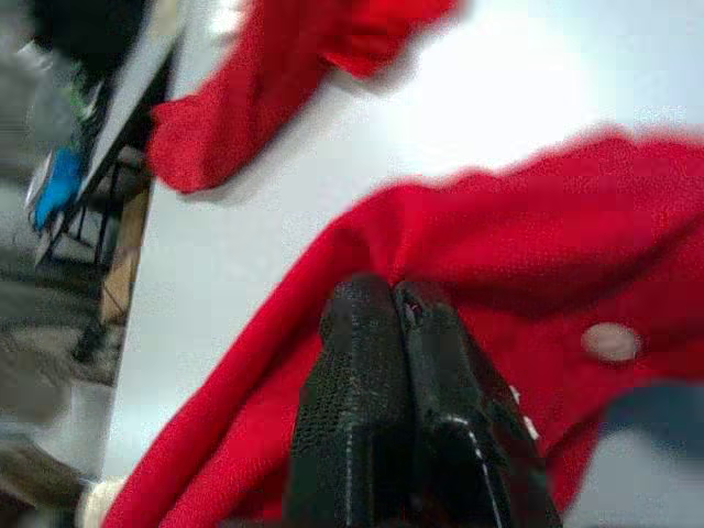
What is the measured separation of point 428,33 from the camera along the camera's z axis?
270mm

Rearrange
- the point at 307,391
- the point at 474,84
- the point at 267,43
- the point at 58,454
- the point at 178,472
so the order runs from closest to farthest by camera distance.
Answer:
the point at 307,391 → the point at 178,472 → the point at 474,84 → the point at 267,43 → the point at 58,454

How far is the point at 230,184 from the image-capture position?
446mm

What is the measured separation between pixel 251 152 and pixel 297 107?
0.07 meters

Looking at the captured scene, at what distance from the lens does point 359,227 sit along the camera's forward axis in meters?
0.11

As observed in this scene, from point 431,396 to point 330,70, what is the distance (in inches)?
12.75

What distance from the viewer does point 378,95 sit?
292mm

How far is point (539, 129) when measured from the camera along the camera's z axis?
0.633ft

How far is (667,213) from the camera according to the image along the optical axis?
0.279ft

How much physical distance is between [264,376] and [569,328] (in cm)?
7.9

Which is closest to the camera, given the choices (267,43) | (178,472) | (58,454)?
(178,472)

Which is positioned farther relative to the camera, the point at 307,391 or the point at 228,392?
the point at 228,392

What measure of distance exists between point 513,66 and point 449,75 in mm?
41

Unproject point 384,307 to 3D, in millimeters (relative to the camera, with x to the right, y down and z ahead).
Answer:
(5, 8, 77)

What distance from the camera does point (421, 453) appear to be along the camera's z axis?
0.197ft

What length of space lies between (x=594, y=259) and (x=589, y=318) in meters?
0.03

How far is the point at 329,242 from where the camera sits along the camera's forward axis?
4.32 inches

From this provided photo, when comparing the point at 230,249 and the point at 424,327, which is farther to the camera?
the point at 230,249

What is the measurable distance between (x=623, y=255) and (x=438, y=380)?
0.174 feet

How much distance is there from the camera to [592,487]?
0.433 feet

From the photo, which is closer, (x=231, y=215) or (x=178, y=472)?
(x=178, y=472)

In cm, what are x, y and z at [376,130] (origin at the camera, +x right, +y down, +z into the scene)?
(1.5, -8.4, 28.3)

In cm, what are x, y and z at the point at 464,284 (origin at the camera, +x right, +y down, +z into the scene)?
(2.6, 0.5, 10.2)
